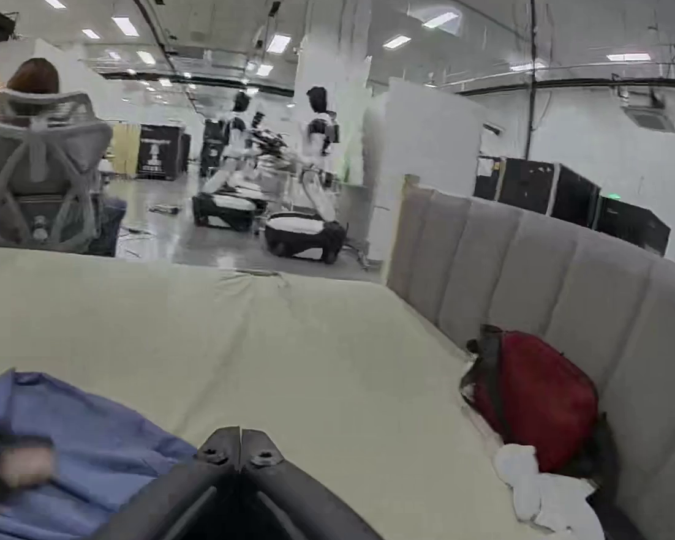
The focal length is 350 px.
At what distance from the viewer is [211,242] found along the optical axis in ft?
10.14

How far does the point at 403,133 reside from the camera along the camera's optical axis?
2.98 metres

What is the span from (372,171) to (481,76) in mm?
6303

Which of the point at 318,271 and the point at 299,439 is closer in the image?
the point at 299,439

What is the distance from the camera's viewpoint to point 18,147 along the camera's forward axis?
28.22 inches

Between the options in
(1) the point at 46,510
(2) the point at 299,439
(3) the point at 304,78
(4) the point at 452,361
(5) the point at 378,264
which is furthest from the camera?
(3) the point at 304,78

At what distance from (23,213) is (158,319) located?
847 mm

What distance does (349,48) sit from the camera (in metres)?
5.26

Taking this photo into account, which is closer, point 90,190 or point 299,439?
point 299,439

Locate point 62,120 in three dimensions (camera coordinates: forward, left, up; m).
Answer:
(0.781, 0.823, 0.491)

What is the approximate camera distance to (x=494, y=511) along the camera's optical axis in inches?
14.46

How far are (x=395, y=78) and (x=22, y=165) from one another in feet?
9.50

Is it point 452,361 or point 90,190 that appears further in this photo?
point 90,190

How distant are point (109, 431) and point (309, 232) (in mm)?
2674

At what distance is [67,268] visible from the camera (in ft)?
2.42

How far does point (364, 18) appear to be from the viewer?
201.59 inches

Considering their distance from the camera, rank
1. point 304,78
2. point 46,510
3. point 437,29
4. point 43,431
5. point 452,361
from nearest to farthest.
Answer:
point 46,510 → point 43,431 → point 452,361 → point 304,78 → point 437,29

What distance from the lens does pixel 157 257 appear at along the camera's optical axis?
7.920ft

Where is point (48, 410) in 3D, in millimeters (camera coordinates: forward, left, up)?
(310, 357, -185)

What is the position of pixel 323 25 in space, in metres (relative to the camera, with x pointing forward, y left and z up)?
(5.082, -0.014, 4.162)

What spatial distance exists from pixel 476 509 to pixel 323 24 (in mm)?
6507

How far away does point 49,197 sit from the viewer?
0.93m

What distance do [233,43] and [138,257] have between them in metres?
6.62
